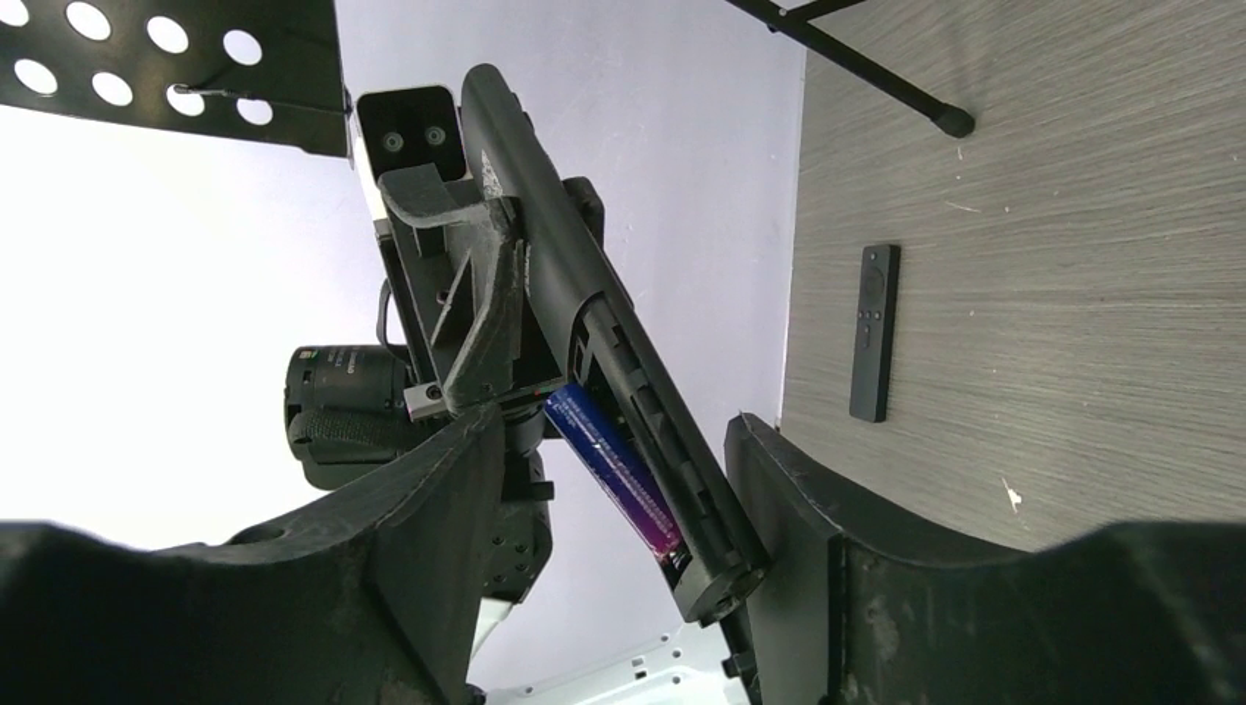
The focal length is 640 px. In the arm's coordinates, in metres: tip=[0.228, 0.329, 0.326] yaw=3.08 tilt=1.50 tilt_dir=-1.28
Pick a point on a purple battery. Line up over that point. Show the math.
Purple battery: at (611, 461)
Spot straight below the gripper: (613, 426)
Gap right in the picture: about 0.016 m
Gap up in the picture: about -0.011 m
Picture right, in the arm's axes = (cos(yaw), sin(yaw)) = (cos(3.08), sin(3.08)) = (-0.998, 0.062)
Picture up, in the arm's axes = (-sin(yaw), cos(yaw)) = (-0.062, -0.998)
Move = gap right * picture right + gap up * picture up = 0.016 * (-0.998, 0.062) + (-0.011) * (-0.062, -0.998) = (-0.015, 0.012) m
New position = tip + move = (0.228, 0.329) + (-0.015, 0.012) = (0.213, 0.341) m
Length of the move = sqrt((-0.015)^2 + 0.012^2) = 0.019 m
Lined up before the move (within 0.02 m)? 0.019 < 0.02, so yes
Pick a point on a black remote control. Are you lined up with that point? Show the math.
Black remote control: at (880, 257)
Spot straight below the gripper: (613, 426)
Gap right in the picture: about -0.278 m (measured in the arm's xy plane; from this camera angle, the point appears right of the landing spot)
Gap up in the picture: about 0.218 m
Picture right, in the arm's axes = (cos(yaw), sin(yaw)) = (cos(3.08), sin(3.08)) = (-0.998, 0.062)
Picture up, in the arm's axes = (-sin(yaw), cos(yaw)) = (-0.062, -0.998)
Move = gap right * picture right + gap up * picture up = -0.278 * (-0.998, 0.062) + 0.218 * (-0.062, -0.998) = (0.264, -0.235) m
New position = tip + move = (0.228, 0.329) + (0.264, -0.235) = (0.492, 0.094) m
Length of the move = sqrt(0.264^2 + (-0.235)^2) = 0.353 m
Lined up (within 0.02 m)? 0.353 >= 0.02, so no
